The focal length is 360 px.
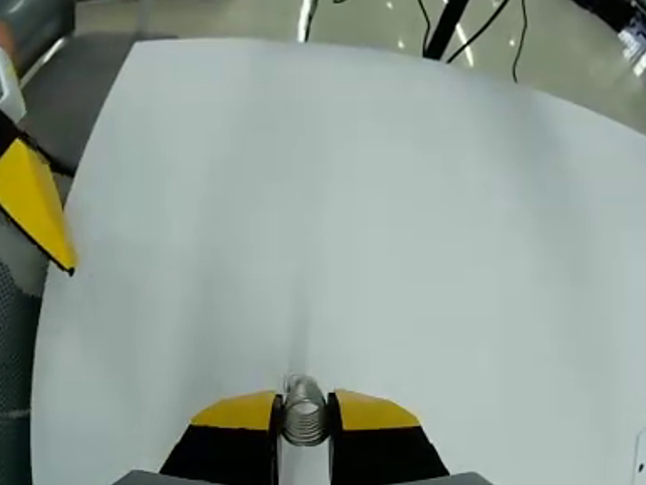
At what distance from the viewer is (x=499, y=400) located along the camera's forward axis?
0.753ft

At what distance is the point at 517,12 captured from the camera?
80.10 inches

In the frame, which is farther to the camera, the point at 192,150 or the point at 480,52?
the point at 480,52

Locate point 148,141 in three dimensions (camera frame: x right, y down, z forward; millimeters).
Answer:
(-148, -87, 271)

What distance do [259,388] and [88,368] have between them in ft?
0.398

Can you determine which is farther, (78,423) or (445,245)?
(445,245)

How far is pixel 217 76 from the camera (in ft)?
1.017

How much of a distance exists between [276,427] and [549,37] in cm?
304.5

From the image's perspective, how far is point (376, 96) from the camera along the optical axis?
0.326 m

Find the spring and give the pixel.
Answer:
[304,415]

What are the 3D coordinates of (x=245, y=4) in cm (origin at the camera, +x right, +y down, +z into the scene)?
(-37.9, -125.2, 153.0)

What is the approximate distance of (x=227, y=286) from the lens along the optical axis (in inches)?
9.23

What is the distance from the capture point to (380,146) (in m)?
0.301

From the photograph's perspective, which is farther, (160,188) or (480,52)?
(480,52)

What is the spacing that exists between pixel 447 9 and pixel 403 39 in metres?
1.186

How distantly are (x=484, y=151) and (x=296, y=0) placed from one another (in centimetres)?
178.5

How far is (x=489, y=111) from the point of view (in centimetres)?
35.0

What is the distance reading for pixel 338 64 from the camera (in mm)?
338
